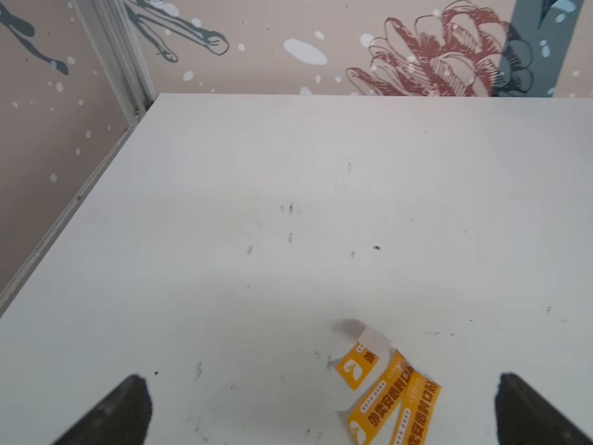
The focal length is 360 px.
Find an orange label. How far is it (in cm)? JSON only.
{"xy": [375, 410], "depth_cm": 24.4}
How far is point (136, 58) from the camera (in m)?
0.534
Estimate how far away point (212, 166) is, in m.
0.425
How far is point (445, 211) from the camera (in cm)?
36.4
